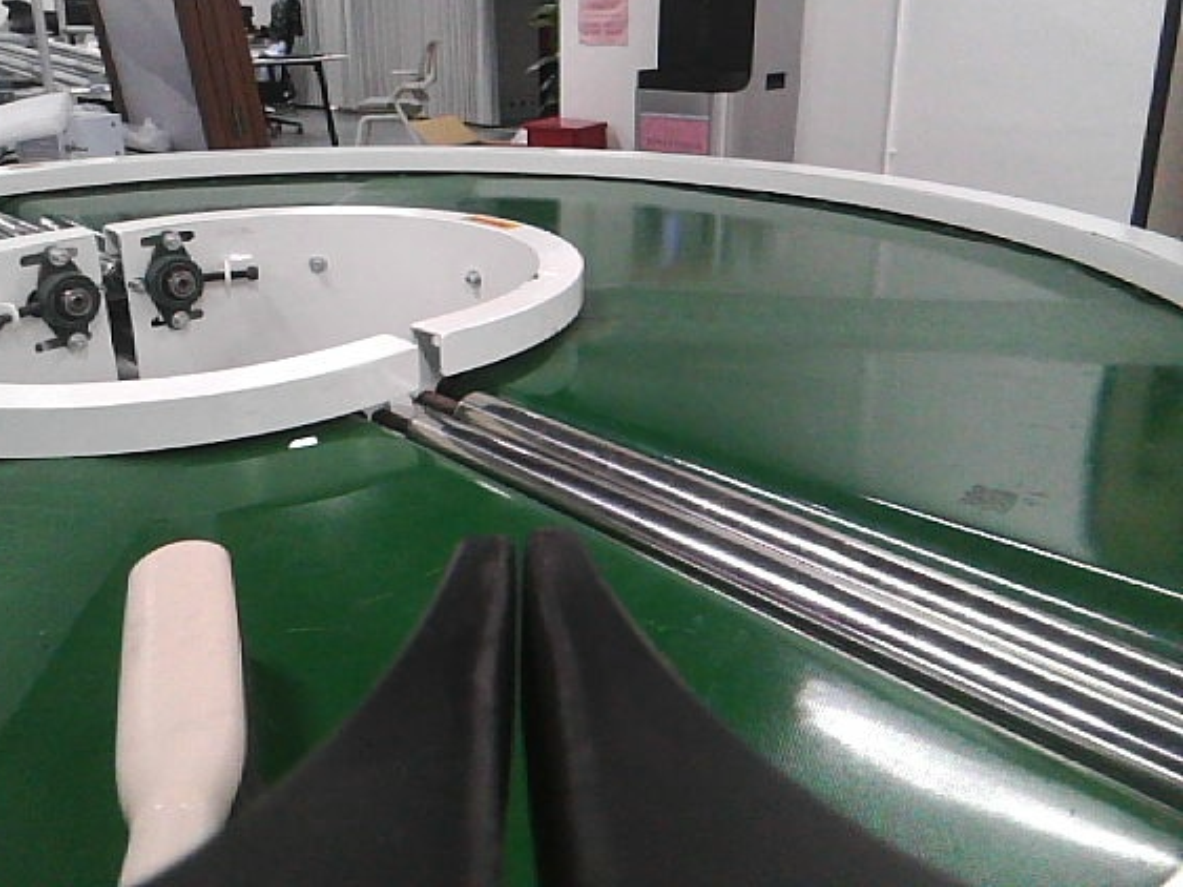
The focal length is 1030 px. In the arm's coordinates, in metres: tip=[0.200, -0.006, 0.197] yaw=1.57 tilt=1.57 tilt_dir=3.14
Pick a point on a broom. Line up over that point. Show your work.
Broom: pixel (179, 698)
Going straight down, the gripper lands: below the picture
Gap right in the picture ≈ -0.101 m
Gap up in the picture ≈ 0.161 m
Picture right, in the arm's axes = (cos(yaw), sin(yaw)) = (cos(1.57), sin(1.57)) = (0.001, 1.000)
Picture up, in the arm's axes = (-sin(yaw), cos(yaw)) = (-1.000, 0.001)
Move = gap right · picture right + gap up · picture up = -0.101 · (0.001, 1.000) + 0.161 · (-1.000, 0.001) = (-0.161, -0.101) m
New position = tip + move = (0.200, -0.006) + (-0.161, -0.101) = (0.039, -0.107) m
Length of the move = √((-0.161)² + (-0.101)²) = 0.190 m
Lined up before moving (within 0.02 m)? 0.190 ≥ 0.02, so no
